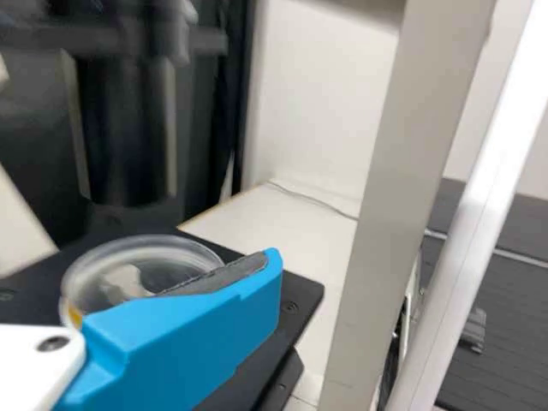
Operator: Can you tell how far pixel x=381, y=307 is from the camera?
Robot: Somewhere near 17.0 centimetres.
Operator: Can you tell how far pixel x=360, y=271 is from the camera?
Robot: Somewhere near 16.9 centimetres.
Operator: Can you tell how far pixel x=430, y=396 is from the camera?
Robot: Somewhere near 21.4 centimetres.
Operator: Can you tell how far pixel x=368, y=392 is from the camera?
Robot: Somewhere near 18.8 centimetres.
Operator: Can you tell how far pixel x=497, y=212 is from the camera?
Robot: Somewhere near 19.1 centimetres.
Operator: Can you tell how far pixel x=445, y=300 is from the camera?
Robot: Somewhere near 20.7 centimetres.
